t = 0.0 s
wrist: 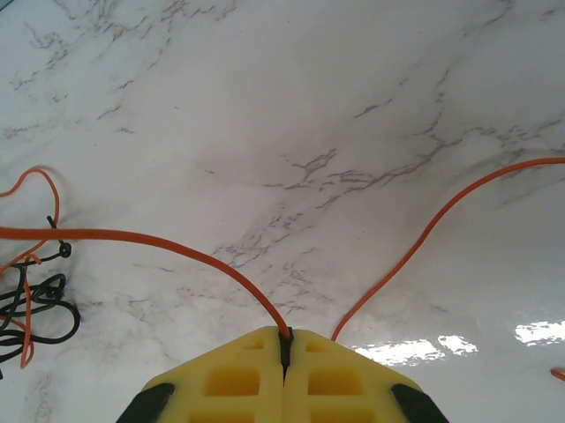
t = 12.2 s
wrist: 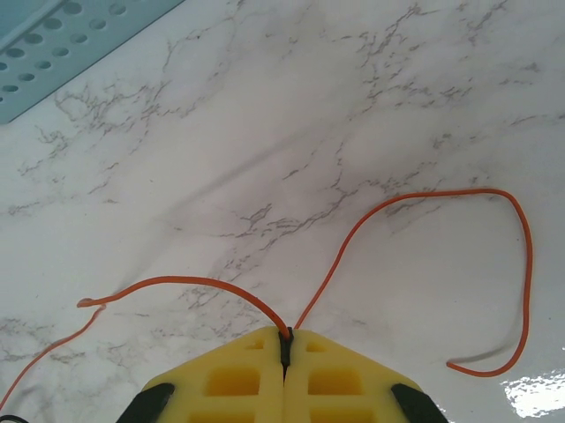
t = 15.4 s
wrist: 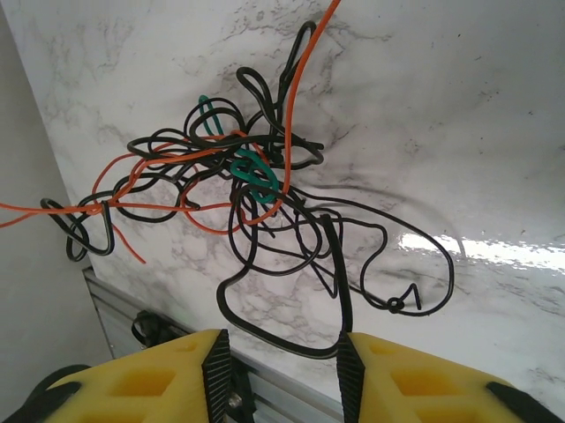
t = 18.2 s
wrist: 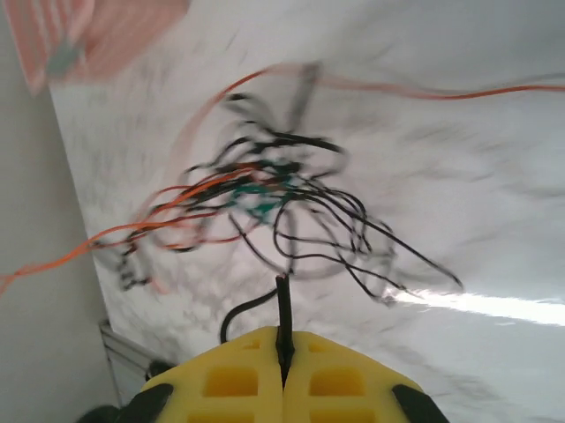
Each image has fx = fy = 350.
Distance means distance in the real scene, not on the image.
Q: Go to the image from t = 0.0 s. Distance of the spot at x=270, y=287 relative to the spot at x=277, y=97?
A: 7.9 centimeters
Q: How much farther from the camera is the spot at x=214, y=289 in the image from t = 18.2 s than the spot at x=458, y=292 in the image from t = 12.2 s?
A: 22.4 centimeters
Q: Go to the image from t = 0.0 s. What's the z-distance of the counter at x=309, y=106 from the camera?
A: 13.3 centimeters
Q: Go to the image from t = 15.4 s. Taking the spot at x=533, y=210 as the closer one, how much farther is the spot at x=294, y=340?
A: 11.8 centimeters
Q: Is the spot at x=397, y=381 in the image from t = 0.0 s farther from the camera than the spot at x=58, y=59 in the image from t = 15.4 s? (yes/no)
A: No
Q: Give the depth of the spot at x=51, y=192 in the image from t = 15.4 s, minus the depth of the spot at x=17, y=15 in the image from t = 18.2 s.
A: 16.8 centimeters
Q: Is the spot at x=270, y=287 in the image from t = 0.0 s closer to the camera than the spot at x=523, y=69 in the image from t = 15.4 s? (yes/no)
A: No
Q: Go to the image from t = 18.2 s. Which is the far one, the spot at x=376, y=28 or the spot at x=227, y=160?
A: The spot at x=227, y=160
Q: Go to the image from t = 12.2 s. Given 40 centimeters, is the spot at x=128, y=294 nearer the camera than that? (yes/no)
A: Yes
